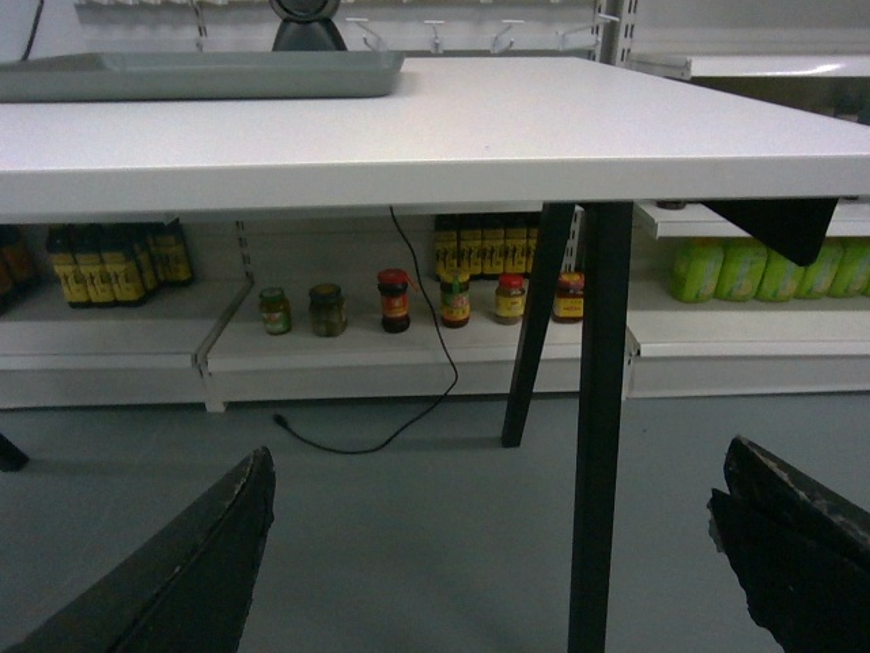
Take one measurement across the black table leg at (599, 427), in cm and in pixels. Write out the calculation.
Actual span ≈ 3.9 cm
Endpoints: (579, 427), (618, 428)
Span in the image = sqrt((618 - 579)^2 + (428 - 427)^2) = 39 px
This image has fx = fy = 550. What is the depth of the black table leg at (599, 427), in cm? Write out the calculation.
Depth = focal length * actual span / span in the image = 550 * 3.9 / 39 = 55.0 cm
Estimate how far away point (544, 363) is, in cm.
123.2
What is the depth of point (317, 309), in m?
1.20
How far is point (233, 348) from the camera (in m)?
1.20
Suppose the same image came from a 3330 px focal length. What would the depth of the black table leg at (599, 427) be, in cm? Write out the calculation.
Depth = focal length * actual span / span in the image = 3330 * 3.9 / 39 = 333.0 cm
